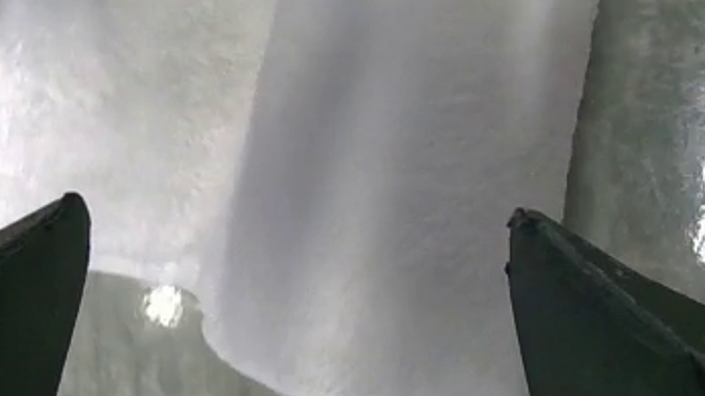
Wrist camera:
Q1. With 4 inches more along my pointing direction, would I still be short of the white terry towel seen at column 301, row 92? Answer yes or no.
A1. no

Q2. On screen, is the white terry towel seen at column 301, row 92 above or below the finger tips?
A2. above

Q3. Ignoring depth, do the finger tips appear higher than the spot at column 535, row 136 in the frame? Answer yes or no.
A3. no

